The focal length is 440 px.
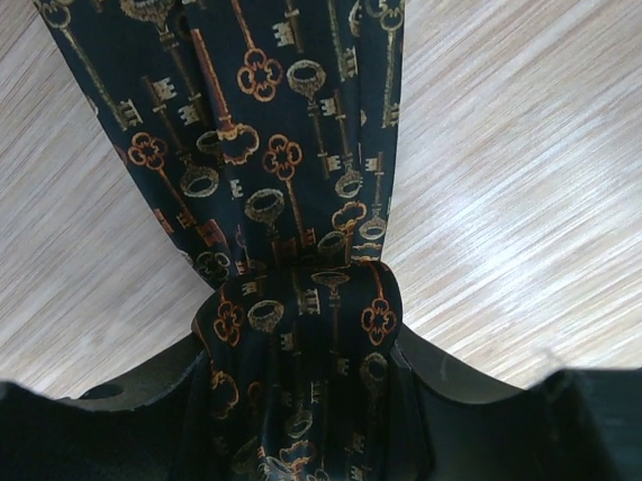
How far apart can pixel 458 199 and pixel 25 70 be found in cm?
11.9

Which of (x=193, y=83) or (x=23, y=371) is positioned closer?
(x=193, y=83)

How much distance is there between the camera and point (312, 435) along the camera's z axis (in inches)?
4.24

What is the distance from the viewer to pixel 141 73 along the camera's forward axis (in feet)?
0.318

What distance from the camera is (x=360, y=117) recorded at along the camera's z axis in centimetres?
11.0

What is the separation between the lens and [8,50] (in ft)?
0.303

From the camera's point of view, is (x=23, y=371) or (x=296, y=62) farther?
(x=23, y=371)

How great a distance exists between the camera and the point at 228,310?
0.103 meters

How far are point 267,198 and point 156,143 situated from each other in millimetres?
30

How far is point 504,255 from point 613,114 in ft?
0.181

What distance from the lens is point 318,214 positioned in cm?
12.2

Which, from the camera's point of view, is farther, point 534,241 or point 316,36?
point 534,241

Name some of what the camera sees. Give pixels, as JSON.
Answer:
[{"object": "key-patterned tie", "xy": [280, 145]}]

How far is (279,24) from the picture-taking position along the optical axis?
0.092m

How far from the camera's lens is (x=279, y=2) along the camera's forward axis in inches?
3.51

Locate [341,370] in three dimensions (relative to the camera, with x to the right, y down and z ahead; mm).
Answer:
(5, 31, 106)

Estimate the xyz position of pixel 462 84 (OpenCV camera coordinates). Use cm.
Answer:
(3.7, -4.1, 11.6)

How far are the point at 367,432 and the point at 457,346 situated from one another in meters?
0.098
